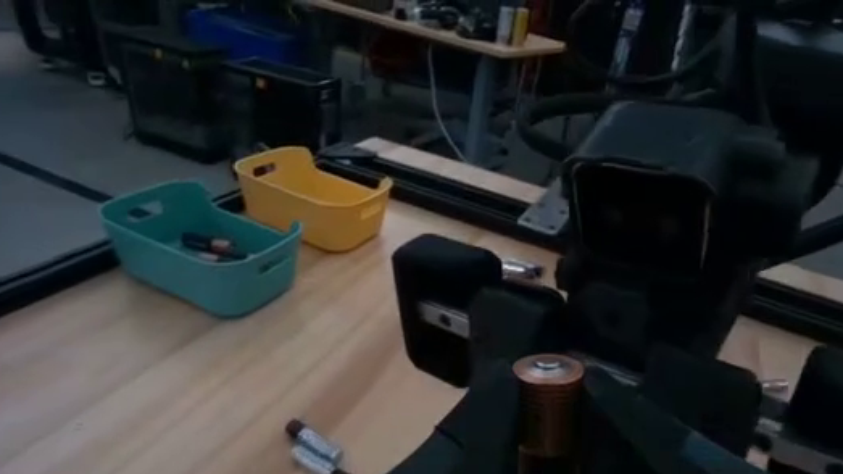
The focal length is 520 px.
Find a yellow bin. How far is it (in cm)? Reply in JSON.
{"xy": [324, 212], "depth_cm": 51.1}
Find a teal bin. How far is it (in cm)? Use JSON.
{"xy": [149, 216], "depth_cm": 47.6}
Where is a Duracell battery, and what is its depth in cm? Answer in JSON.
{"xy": [550, 373], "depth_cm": 9.8}
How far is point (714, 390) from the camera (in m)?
0.14
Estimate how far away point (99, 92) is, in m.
3.11
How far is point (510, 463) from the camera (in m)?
0.07
